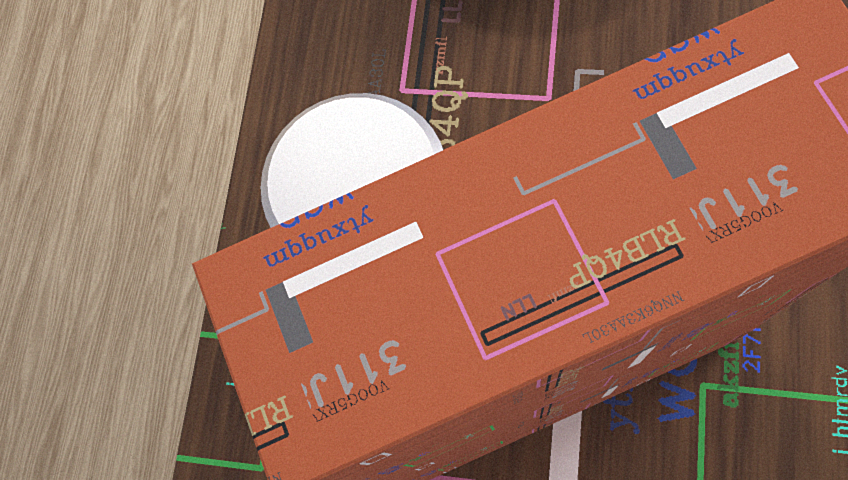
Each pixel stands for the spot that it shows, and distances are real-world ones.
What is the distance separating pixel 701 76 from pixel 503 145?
51 millimetres

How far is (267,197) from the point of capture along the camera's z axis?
0.318 m

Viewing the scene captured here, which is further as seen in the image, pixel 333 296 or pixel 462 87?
pixel 462 87

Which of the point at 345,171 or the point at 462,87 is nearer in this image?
the point at 345,171

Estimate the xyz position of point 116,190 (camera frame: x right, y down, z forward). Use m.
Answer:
(-0.432, -0.070, 1.153)

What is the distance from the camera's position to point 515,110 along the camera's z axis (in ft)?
1.426

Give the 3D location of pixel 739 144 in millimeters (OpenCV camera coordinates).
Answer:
(74, -23, 194)

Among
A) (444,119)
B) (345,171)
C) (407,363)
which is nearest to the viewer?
(407,363)

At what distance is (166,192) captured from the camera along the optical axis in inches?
45.01

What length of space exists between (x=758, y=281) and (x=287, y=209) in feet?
0.598

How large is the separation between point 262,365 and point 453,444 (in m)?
0.083

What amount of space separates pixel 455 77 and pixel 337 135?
0.141 meters

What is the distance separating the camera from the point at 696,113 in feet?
0.646

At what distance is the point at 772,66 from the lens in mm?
198

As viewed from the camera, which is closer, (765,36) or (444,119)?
(765,36)

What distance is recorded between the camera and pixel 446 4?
18.01 inches

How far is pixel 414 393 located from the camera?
18.6cm

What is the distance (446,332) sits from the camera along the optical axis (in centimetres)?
18.9

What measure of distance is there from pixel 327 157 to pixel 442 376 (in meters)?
0.152

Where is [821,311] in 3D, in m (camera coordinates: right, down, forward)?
(0.187, 0.034, 0.387)

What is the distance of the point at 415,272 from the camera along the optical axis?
19.4 cm

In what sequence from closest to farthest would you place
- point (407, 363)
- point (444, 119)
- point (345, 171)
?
1. point (407, 363)
2. point (345, 171)
3. point (444, 119)

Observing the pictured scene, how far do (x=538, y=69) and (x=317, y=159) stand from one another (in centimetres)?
16.9
